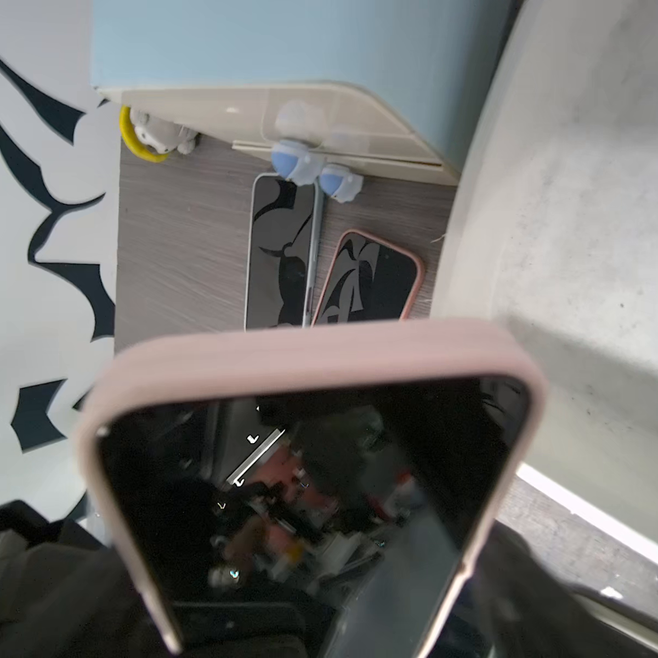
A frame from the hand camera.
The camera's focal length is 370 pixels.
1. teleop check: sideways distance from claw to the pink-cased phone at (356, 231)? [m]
0.021 metres right.
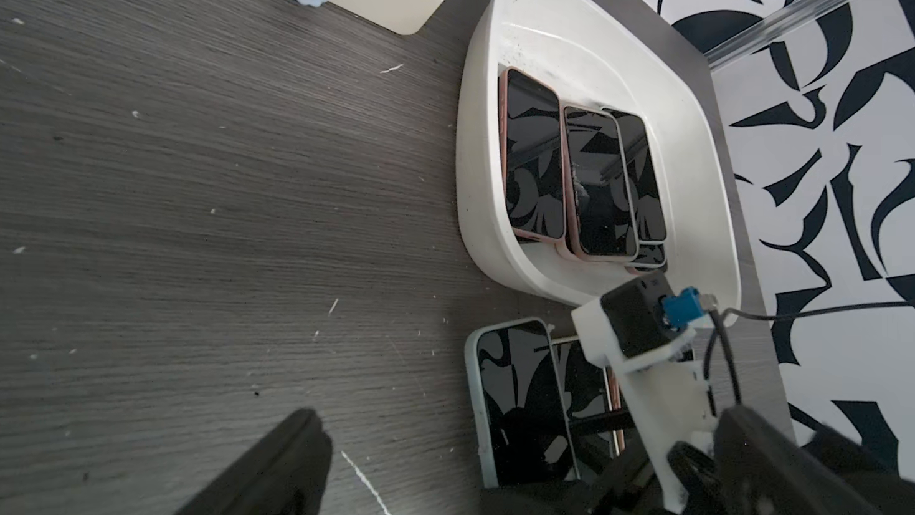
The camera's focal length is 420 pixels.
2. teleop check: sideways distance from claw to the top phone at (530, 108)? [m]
0.016 metres right.
